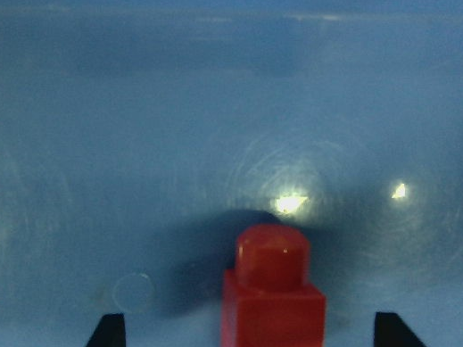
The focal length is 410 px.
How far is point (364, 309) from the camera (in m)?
0.180
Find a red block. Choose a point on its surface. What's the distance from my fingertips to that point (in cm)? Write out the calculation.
Where the fingertips would meet: pixel (251, 319), depth ≈ 16.0 cm
Red block: pixel (272, 309), depth ≈ 14.4 cm
Forward = object depth − fingertip depth = 14.4 − 16.0 = -1.6 cm
Right of the fingertips ≈ 0.6 cm
Down from the fingertips ≈ -0.9 cm
Straight-line distance = √(forward² + right² + down²) = √((-1.6)² + 0.6² + (-0.9)²) = 1.9 cm
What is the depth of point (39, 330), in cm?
16.1
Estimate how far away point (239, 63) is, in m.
0.162
